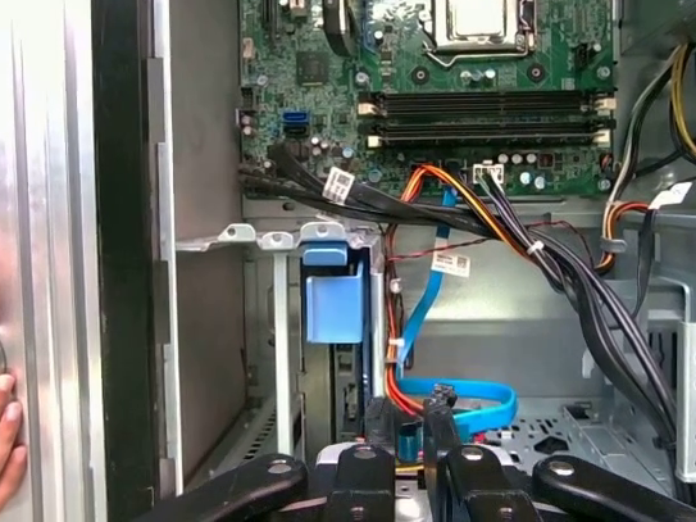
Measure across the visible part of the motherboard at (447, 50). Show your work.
Real size: about 24.2 cm
Edges: (241, 49), (613, 52)
Size in the image = sqrt((613 - 241)^2 + (52 - 49)^2) = 372 px
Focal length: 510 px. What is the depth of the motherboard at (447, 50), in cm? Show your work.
Distance from the camera = focal length * real size / size in the image = 510 * 24.2 / 372 = 33.2 cm
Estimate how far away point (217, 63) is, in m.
0.303
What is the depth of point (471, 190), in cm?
28.5
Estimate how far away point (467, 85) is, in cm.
33.1
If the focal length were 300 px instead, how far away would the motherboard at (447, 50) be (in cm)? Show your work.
Distance from the camera = focal length * real size / size in the image = 300 * 24.2 / 372 = 19.5 cm
